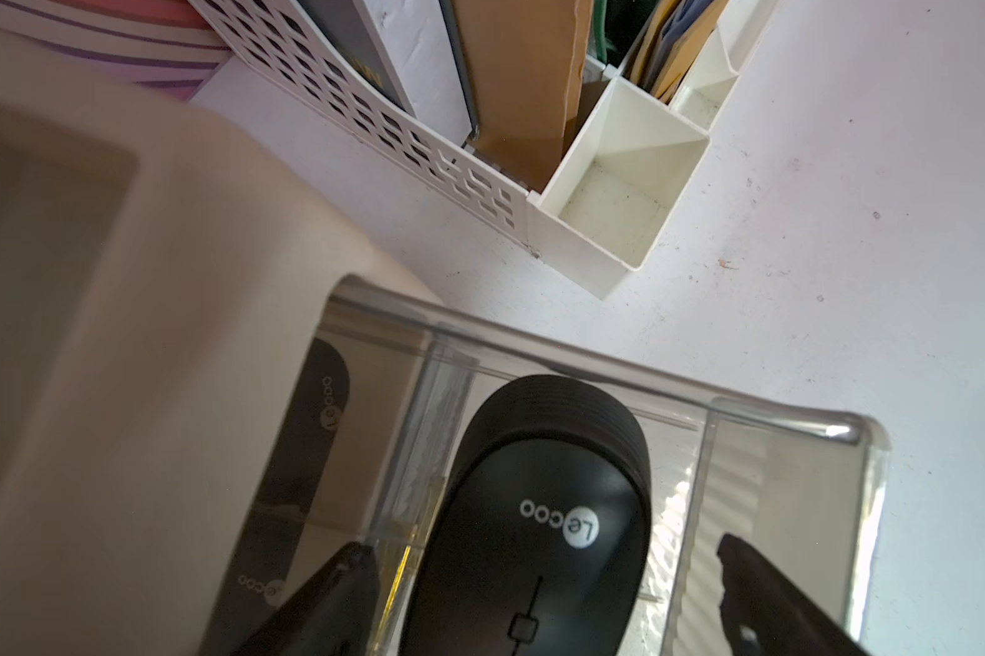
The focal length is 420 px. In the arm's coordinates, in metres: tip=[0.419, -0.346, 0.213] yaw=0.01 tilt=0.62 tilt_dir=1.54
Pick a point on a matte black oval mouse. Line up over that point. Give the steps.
Matte black oval mouse: at (525, 615)
Where the gripper would land: (533, 453)
Offset right in the picture ≈ -0.003 m
Offset up in the picture ≈ -0.012 m
Picture right, in the arm's axes = (cos(yaw), sin(yaw)) = (cos(0.01), sin(0.01)) = (1.000, 0.010)
Picture up, in the arm's axes = (-sin(yaw), cos(yaw)) = (-0.010, 1.000)
Move = offset right · picture right + offset up · picture up = -0.003 · (1.000, 0.010) + (-0.012) · (-0.010, 1.000) = (-0.003, -0.012) m
New position = tip + move = (0.419, -0.346) + (-0.003, -0.012) = (0.416, -0.358) m
Length of the move = √((-0.003)² + (-0.012)²) = 0.012 m
Lined up before the move (within 0.02 m)? 0.012 < 0.02, so yes
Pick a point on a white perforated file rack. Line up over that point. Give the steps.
White perforated file rack: at (395, 125)
Where the gripper would land: (533, 453)
Offset right in the picture ≈ -0.083 m
Offset up in the picture ≈ 0.187 m
Picture right, in the arm's axes = (cos(yaw), sin(yaw)) = (cos(0.01), sin(0.01)) = (1.000, 0.010)
Picture up, in the arm's axes = (-sin(yaw), cos(yaw)) = (-0.010, 1.000)
Move = offset right · picture right + offset up · picture up = -0.083 · (1.000, 0.010) + 0.187 · (-0.010, 1.000) = (-0.085, 0.186) m
New position = tip + move = (0.419, -0.346) + (-0.085, 0.186) = (0.334, -0.160) m
Length of the move = √((-0.085)² + 0.186²) = 0.205 m
Lined up before the move (within 0.02 m)? 0.205 ≥ 0.02, so no
